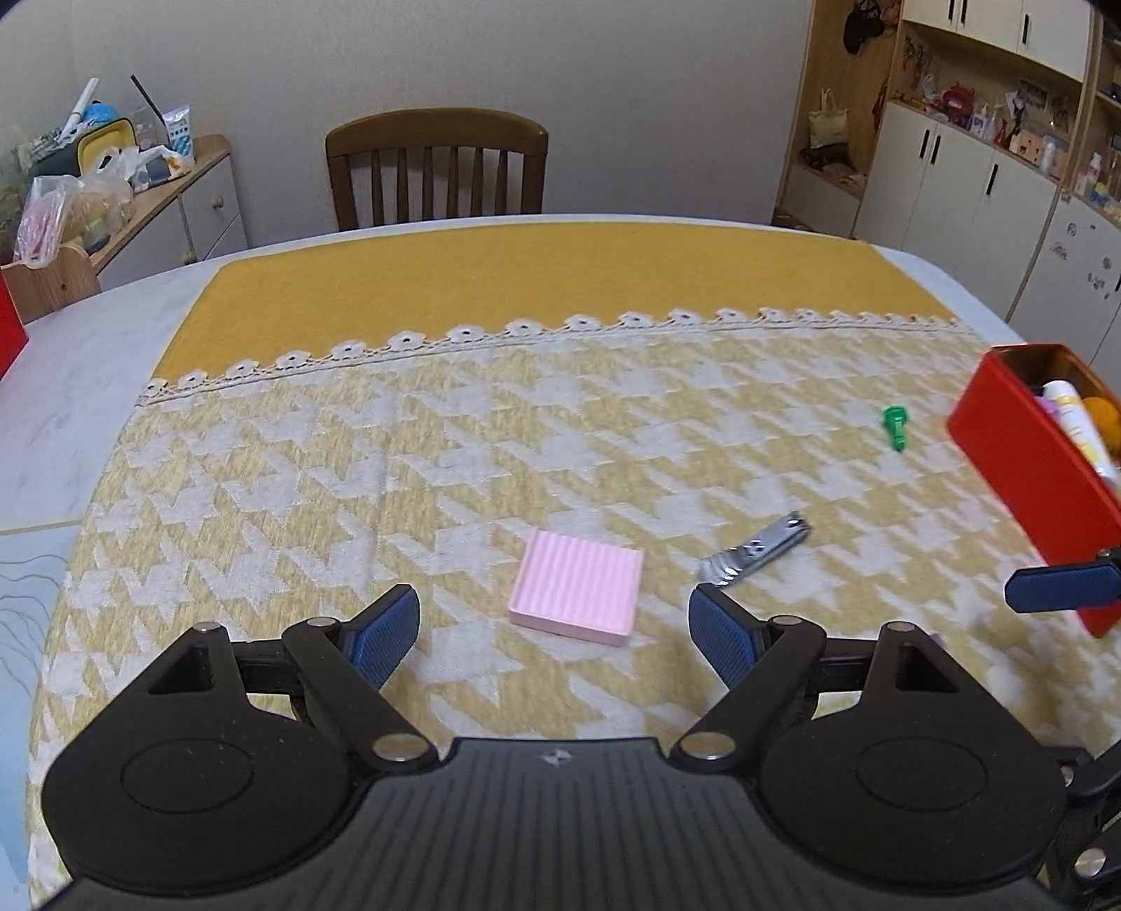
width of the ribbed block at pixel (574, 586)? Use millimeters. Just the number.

43

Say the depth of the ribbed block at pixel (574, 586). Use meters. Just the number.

0.18

